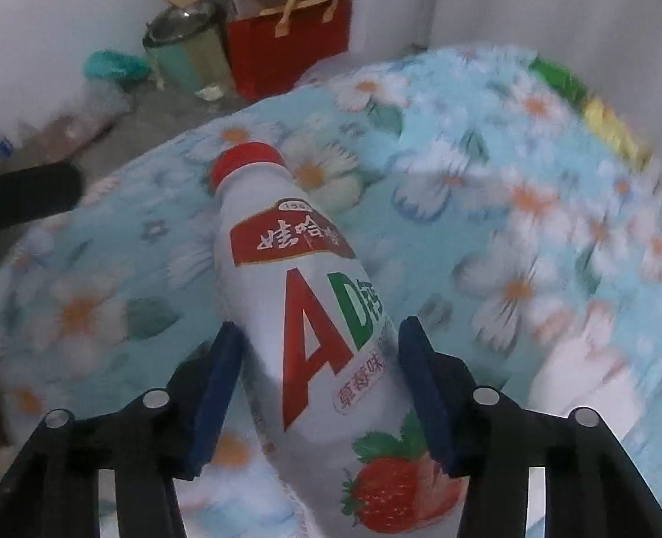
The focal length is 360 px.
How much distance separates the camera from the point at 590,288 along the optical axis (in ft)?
0.49

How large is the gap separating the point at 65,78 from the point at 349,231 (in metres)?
1.24

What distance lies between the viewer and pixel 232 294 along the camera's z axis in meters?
0.12

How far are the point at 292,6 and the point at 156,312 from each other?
30.48 inches

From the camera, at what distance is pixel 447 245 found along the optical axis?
0.16 metres

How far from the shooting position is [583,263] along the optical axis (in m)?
0.15

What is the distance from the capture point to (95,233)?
15.7 cm

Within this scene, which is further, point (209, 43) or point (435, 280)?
point (209, 43)

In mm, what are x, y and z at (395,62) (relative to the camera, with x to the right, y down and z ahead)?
(47, -147, 222)

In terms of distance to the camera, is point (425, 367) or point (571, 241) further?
point (571, 241)

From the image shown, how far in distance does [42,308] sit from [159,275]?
73 mm

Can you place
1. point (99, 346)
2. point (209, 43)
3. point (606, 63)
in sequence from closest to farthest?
point (99, 346)
point (606, 63)
point (209, 43)

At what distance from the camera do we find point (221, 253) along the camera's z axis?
0.12 metres

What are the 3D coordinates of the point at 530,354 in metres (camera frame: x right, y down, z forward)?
(0.087, 0.039, 0.136)

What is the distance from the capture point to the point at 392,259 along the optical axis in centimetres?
15.2

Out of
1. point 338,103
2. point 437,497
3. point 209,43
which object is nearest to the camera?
point 437,497

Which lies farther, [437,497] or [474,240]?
[474,240]

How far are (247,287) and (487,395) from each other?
0.253ft

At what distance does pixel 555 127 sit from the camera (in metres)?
0.20

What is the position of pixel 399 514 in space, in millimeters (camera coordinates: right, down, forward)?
(20, 71, 83)

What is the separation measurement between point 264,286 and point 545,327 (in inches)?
4.90

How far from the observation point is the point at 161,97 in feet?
2.98

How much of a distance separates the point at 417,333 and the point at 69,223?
187 millimetres
